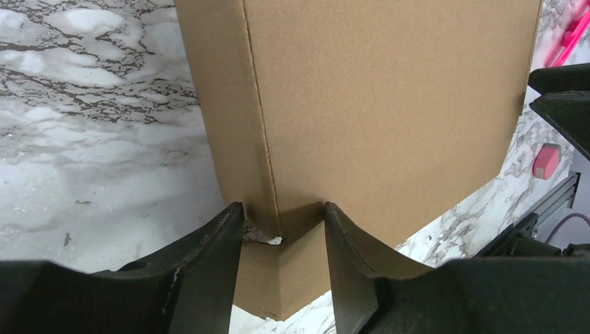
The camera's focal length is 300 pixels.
Report the depth value at point (345, 293). I need it in mm.
=> 88 millimetres
What distance separates point (273, 74) from the camera (mm)?
=> 114 millimetres
How far off is point (19, 273) from whoever took this picture (mm)?
=> 33 millimetres
Who's farther from the camera here, point (316, 79) or point (447, 131)?
=> point (447, 131)
